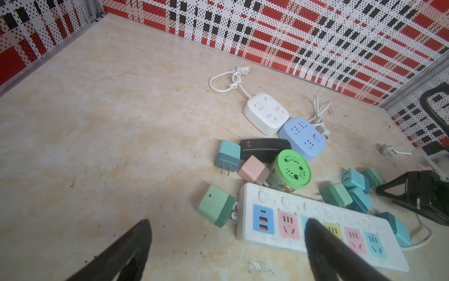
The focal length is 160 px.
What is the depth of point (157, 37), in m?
0.47
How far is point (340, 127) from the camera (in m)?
0.51
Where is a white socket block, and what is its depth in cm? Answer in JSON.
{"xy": [264, 111], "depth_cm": 37.9}
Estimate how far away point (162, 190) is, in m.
0.24
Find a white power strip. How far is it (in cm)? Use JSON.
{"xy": [275, 213], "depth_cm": 24.5}
